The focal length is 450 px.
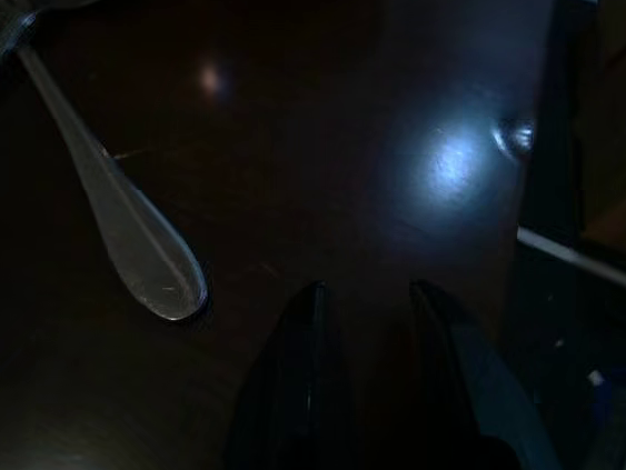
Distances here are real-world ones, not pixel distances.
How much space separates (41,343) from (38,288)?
14 millimetres

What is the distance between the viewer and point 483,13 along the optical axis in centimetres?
18.3

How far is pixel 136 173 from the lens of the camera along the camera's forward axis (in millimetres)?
129

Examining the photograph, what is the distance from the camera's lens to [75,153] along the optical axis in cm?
12.7

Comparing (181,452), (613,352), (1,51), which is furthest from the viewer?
(613,352)

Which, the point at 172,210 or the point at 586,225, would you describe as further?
the point at 586,225

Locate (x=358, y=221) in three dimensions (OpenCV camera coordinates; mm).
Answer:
(13, -4, 123)

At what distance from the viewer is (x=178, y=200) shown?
12.6 cm

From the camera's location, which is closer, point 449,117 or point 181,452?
point 181,452

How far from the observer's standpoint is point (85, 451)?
10.2cm

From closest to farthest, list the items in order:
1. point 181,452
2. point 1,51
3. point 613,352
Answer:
point 181,452
point 1,51
point 613,352

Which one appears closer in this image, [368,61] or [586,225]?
[368,61]

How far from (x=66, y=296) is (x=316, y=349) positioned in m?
0.071

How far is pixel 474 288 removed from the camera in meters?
0.119

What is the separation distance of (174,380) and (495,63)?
15.4cm

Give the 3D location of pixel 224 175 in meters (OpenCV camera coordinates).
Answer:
(-0.026, -0.018, 0.132)

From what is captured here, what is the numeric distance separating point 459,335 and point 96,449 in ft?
0.278

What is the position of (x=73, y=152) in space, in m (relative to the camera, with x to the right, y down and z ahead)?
(-0.067, -0.023, 0.128)

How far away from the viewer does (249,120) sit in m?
0.140

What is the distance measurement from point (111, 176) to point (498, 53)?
14.4cm

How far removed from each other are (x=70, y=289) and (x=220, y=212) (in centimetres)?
4.3

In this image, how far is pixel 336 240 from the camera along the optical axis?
0.120 metres

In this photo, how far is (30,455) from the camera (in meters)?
0.101
